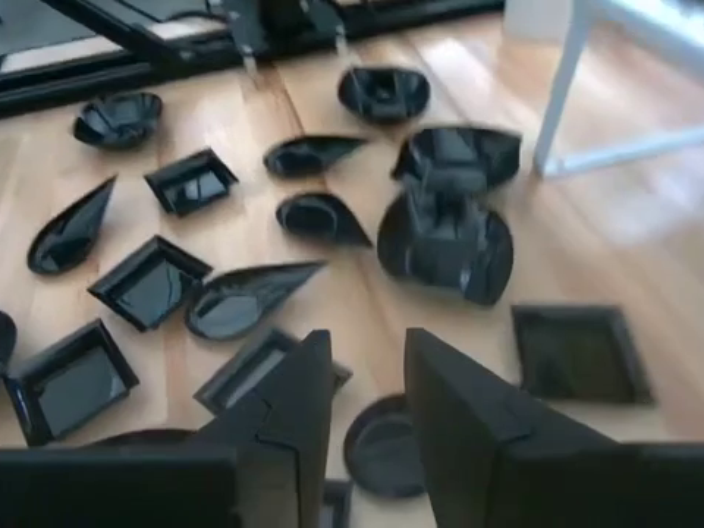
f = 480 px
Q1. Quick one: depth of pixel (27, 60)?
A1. 22.7 in or so.

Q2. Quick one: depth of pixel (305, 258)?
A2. 13.2 in or so.

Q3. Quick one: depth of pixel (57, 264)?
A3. 13.2 in or so.

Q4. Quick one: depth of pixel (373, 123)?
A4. 17.3 in or so.

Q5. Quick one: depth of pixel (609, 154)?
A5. 15.6 in or so.

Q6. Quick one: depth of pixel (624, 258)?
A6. 12.8 in or so.

